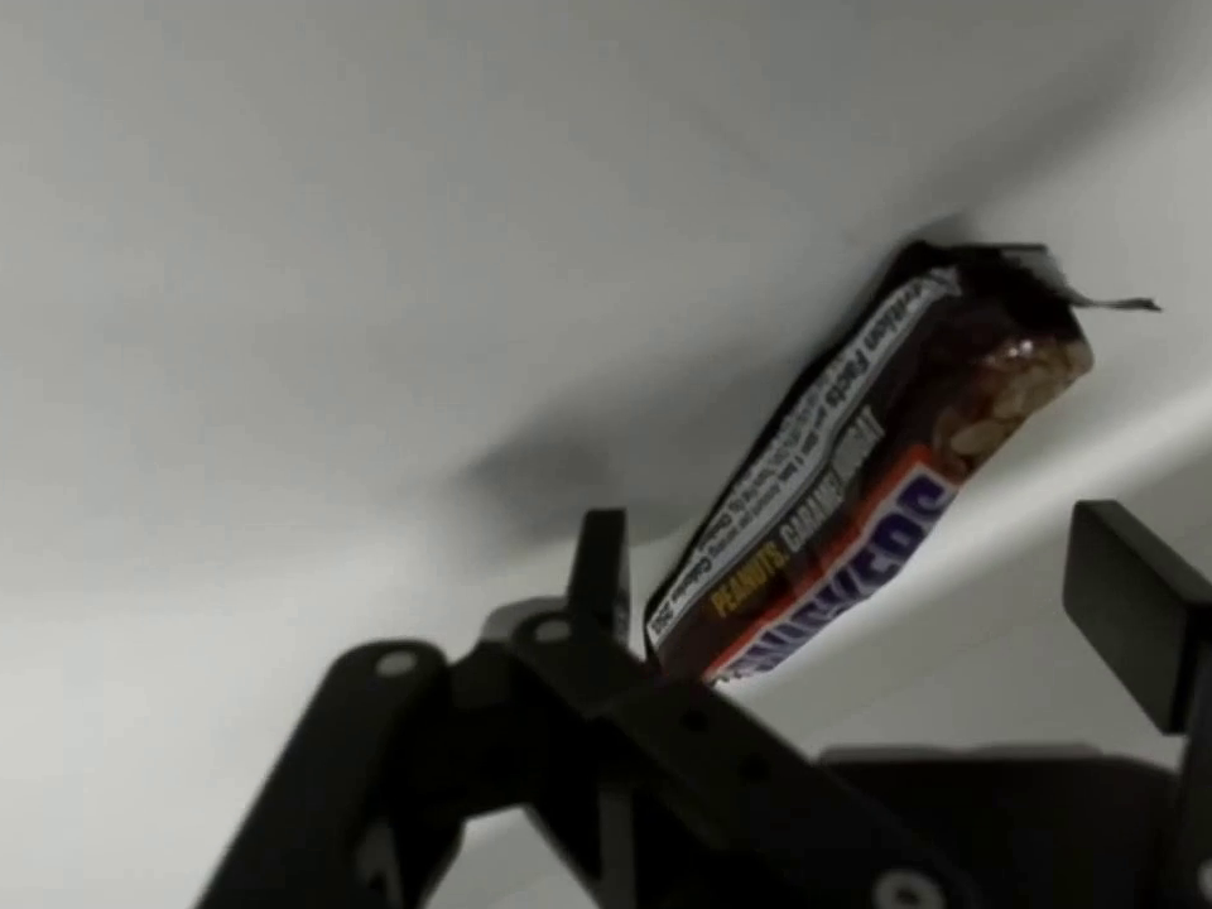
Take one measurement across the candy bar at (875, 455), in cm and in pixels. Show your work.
Physical span ≈ 3.3 cm
Edges: (796, 379), (940, 517)
Apparent span = √((940 - 796)² + (517 - 379)²) = 199 px
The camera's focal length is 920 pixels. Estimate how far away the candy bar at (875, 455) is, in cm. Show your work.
Depth = focal length · physical span / apparent span = 920 · 3.3 / 199 = 15.3 cm
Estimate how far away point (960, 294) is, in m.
0.132
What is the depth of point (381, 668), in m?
0.109
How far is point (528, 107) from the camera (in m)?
0.099
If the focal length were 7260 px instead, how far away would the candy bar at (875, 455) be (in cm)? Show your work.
Depth = focal length · physical span / apparent span = 7260 · 3.3 / 199 = 120.4 cm
